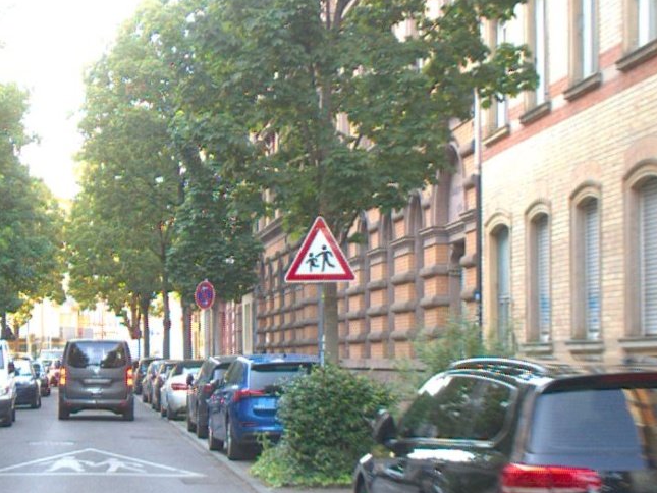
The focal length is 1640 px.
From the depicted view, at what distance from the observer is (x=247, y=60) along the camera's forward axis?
1934cm

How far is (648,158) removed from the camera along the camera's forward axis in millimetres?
20554

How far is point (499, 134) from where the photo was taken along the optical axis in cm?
2763

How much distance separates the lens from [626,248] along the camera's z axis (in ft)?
70.2

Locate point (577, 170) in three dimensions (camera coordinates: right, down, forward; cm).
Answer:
(344, -100, 2356)

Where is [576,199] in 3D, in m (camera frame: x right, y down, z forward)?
(3.44, -0.62, 23.66)

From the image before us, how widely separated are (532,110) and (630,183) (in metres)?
4.94

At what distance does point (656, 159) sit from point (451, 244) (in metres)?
12.0

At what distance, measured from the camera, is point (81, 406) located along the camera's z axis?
38497 mm

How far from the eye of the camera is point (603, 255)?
73.4 ft

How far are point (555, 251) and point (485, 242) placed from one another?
4113mm

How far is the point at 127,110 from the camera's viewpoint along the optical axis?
168 feet

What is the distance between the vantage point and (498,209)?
27.8 m

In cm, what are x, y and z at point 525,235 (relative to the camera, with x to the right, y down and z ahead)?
(304, -15, 2619)

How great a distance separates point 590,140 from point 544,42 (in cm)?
363

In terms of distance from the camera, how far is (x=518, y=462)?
804 centimetres
